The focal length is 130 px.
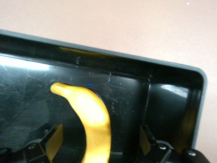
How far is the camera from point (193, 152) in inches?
3.77

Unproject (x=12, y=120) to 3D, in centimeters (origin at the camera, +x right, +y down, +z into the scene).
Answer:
(-14.4, 5.6, 19.5)

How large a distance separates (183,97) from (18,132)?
0.766 feet

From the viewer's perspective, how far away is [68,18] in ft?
0.651

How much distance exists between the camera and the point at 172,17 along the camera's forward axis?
0.216m

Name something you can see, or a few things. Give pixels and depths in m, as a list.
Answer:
- banana [93,118]: 0.157 m

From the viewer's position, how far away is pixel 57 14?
0.645ft

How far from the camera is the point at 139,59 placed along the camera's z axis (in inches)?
4.41

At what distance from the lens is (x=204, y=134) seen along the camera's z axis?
0.764 feet

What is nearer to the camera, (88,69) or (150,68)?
(150,68)

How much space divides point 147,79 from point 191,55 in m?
0.090

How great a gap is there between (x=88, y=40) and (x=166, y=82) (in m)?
0.130

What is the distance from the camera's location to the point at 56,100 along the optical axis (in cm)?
20.0

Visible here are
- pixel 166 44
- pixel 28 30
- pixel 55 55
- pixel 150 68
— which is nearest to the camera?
pixel 150 68

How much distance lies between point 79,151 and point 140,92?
0.441ft

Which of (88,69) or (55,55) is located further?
(88,69)

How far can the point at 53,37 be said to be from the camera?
197 mm

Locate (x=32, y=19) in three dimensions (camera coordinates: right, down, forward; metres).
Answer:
(-0.114, -0.094, 0.193)
